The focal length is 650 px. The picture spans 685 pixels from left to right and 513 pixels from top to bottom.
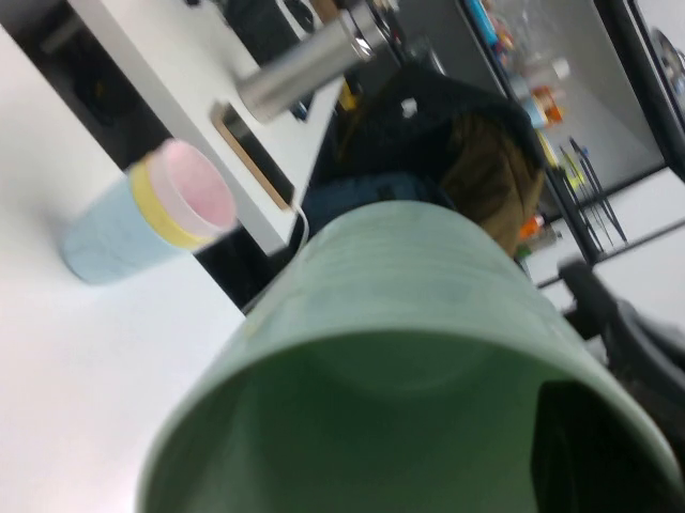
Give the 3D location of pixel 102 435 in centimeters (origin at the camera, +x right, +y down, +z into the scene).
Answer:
(-16.8, 12.0, 45.4)

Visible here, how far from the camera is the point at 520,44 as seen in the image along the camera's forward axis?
2.479 metres

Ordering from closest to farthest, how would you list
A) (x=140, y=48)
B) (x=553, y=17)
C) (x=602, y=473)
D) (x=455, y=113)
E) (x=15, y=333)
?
(x=602, y=473) < (x=15, y=333) < (x=140, y=48) < (x=455, y=113) < (x=553, y=17)

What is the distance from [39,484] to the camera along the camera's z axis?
0.392 meters

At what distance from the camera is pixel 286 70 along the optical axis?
38.78 inches

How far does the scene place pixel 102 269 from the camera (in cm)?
49.2

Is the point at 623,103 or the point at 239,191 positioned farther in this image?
the point at 623,103

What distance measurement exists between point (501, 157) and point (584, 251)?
1.106 m

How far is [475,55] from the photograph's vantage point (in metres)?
2.453

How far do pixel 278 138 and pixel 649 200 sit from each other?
214.1 cm

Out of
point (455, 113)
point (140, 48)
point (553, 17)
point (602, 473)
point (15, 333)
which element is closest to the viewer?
point (602, 473)

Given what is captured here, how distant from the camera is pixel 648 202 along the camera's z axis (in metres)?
2.714

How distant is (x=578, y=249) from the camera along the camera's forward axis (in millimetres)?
2760

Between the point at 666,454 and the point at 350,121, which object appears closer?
the point at 666,454

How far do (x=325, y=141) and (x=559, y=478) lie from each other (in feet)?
6.437

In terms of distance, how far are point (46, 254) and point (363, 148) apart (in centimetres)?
149.7

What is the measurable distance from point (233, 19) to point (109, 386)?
82.7 centimetres

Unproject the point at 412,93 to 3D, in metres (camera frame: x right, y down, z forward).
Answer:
(0.196, -0.492, 1.893)

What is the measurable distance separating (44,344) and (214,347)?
8.00 inches

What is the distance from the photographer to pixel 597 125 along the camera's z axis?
8.423ft

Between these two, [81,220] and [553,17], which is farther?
[553,17]

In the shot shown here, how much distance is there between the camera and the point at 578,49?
2470mm

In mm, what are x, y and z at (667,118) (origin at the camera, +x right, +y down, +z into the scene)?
(1217, -548, 2481)
